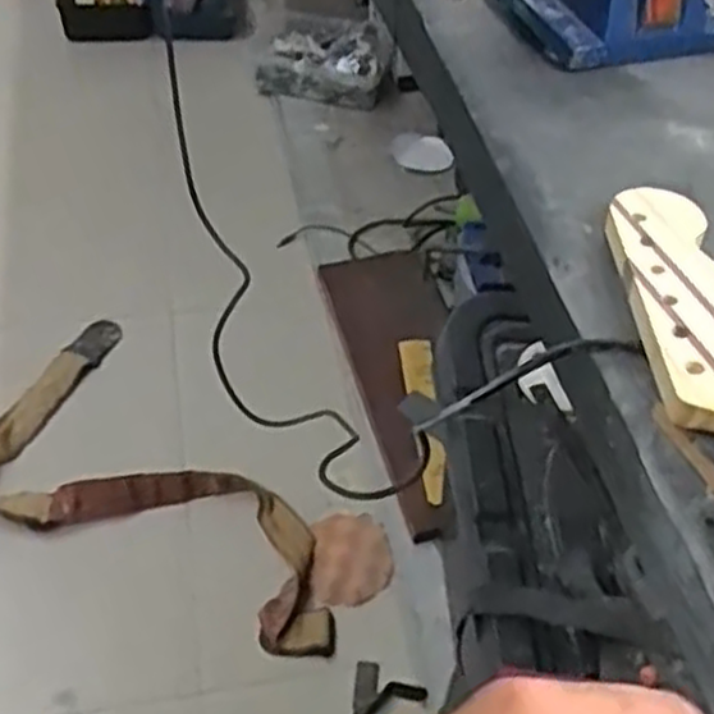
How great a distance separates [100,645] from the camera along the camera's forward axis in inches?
46.06

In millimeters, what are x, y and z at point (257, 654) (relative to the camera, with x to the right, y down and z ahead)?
(-116, 350, 1149)

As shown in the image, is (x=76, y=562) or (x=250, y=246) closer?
(x=76, y=562)

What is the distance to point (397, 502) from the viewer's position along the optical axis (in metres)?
1.26

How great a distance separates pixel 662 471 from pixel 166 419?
3.239 ft

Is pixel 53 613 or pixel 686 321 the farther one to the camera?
pixel 53 613

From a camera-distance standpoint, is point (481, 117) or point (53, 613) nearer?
point (481, 117)

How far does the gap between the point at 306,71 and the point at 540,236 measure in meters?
1.48

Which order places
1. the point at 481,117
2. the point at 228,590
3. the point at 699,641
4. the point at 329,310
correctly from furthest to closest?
the point at 329,310
the point at 228,590
the point at 481,117
the point at 699,641

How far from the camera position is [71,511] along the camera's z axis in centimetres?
124.1

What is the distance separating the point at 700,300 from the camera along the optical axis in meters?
0.45

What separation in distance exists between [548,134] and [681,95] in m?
0.13

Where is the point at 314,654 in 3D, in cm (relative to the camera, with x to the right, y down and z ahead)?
(-5.0, 35.1, 114.7)

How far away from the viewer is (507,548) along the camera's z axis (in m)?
0.79

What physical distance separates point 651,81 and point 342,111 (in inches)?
51.69

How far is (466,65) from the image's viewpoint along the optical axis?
638 millimetres

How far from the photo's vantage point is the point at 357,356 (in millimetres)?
1432

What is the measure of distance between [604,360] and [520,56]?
0.888 feet

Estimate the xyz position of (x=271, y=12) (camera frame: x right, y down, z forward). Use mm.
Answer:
(-188, -761, 2057)

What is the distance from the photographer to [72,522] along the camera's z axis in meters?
1.24

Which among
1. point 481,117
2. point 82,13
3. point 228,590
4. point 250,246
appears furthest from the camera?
point 82,13

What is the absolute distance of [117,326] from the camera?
1471mm

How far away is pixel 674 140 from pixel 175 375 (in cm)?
94.2
